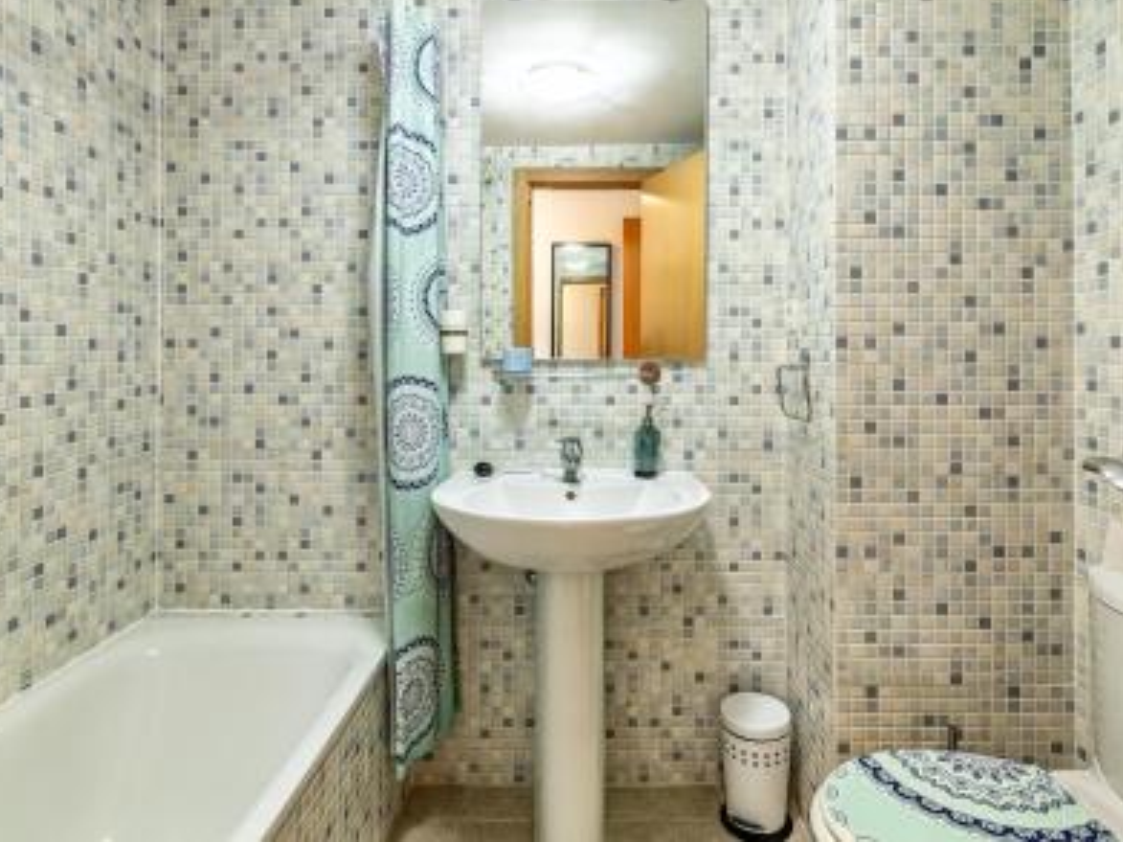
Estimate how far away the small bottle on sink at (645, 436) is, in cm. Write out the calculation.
Edge pixels: (647, 404), (645, 478)
Real span ≈ 19.3 cm
Span in the image = √((647 - 645)² + (478 - 404)²) = 74 px
Focal length ≈ 680 px
Depth = focal length × real span / span in the image = 680 × 19.3 / 74 = 177.4 cm
